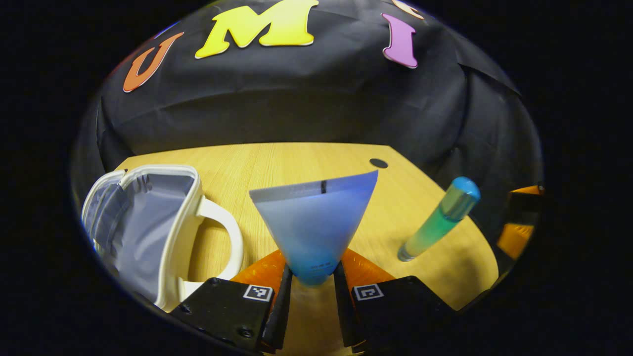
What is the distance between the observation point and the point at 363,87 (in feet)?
1.196

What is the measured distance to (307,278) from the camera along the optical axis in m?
0.101

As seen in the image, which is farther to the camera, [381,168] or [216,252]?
[381,168]

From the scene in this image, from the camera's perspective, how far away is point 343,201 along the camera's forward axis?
0.204 ft

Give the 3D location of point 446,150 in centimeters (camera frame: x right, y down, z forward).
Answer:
(54.1, -14.0, 47.3)

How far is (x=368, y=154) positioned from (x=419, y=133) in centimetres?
27.8

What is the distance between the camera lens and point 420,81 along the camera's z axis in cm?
34.0

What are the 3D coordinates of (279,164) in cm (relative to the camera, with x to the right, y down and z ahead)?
(-7.7, -3.6, 32.6)

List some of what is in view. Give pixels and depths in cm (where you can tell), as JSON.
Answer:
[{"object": "suitcase", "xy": [148, 232]}, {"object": "blue tube", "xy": [316, 222], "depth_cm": 6.4}]

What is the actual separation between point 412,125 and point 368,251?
52.6 centimetres

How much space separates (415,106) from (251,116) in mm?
533

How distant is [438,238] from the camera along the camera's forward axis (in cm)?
11.4

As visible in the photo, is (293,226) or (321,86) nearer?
(293,226)

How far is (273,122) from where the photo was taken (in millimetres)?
389

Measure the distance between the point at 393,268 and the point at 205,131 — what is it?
0.535m

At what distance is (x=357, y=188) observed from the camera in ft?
0.206

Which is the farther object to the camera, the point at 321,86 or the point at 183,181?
the point at 321,86

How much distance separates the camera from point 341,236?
0.074 metres
